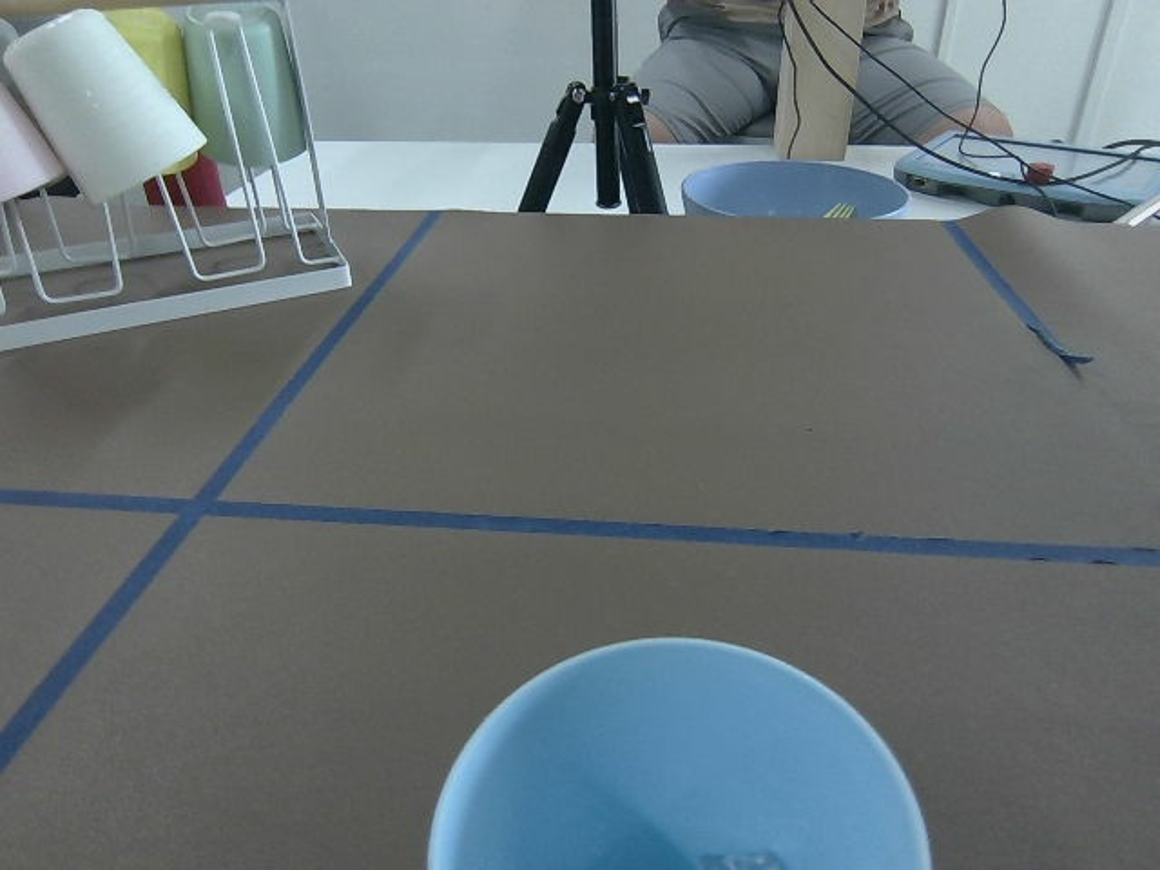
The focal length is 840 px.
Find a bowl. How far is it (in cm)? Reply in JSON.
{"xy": [763, 189], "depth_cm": 82.1}
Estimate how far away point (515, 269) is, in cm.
57.8
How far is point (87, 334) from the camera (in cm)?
49.9
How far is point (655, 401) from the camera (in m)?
0.42
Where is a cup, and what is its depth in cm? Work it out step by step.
Location: (111, 118)
Endpoints: (46, 134), (147, 69)
Span in the image = √((147 - 46)² + (134 - 69)²) = 120 px
Actual span ≈ 6.4 cm
Distance = focal length × actual span / span in the image = 840 × 6.4 / 120 = 44.8 cm
